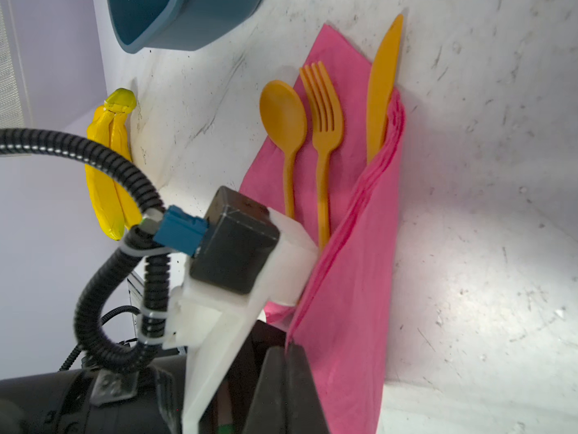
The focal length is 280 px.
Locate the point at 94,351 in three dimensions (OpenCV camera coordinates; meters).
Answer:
(-0.085, 0.055, 0.122)

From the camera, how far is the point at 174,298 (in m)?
0.12

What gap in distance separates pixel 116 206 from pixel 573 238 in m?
0.51

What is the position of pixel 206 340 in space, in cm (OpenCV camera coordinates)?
(-3.7, 5.1, 12.5)

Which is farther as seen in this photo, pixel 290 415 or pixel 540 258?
pixel 540 258

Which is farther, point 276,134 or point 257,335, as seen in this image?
point 276,134

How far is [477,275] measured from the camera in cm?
13.2

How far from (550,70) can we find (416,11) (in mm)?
59

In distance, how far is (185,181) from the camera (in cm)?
33.5

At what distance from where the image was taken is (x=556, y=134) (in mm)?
103

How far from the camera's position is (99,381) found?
0.13 m

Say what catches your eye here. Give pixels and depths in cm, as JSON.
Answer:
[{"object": "spoon", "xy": [283, 117], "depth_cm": 18.2}, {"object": "blue tub", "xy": [184, 6], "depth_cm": 16.0}, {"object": "knife", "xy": [383, 87], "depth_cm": 14.0}]

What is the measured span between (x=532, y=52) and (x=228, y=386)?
0.589 feet

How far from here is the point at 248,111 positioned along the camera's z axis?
0.739 feet

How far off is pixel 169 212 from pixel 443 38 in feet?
0.45

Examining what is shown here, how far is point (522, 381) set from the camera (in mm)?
128

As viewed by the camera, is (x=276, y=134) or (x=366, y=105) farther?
(x=276, y=134)

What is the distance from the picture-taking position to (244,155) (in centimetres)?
24.1
